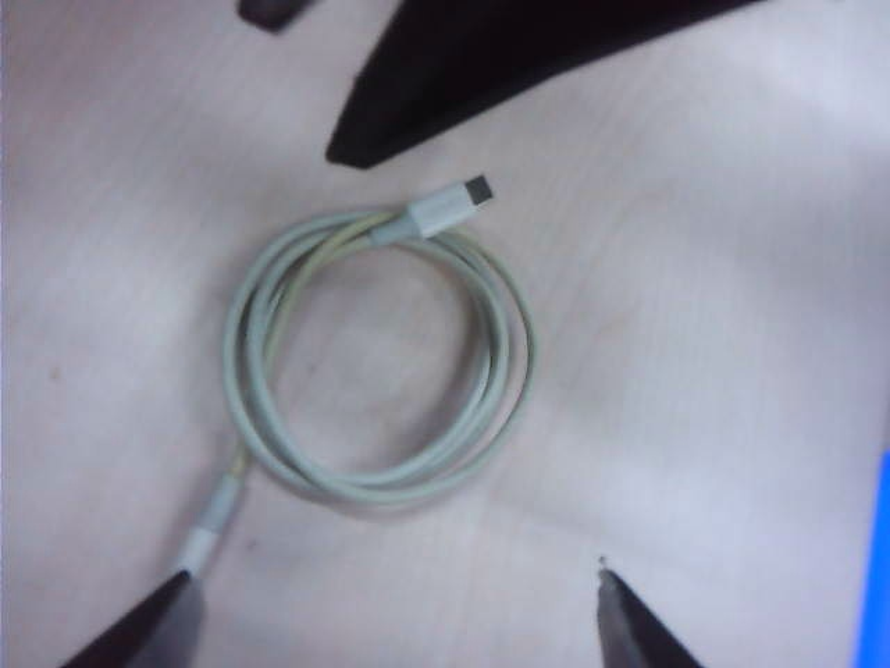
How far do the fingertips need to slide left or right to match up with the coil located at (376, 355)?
Best guess: 1.4 cm to the left.

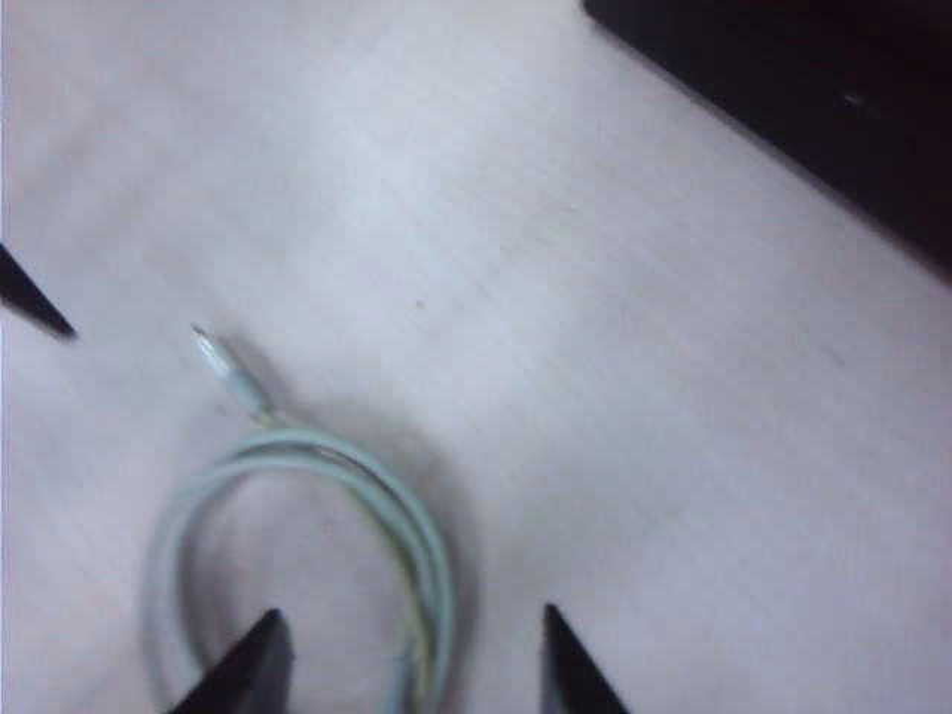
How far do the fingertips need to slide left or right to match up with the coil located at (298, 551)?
Best guess: 3.9 cm to the left.

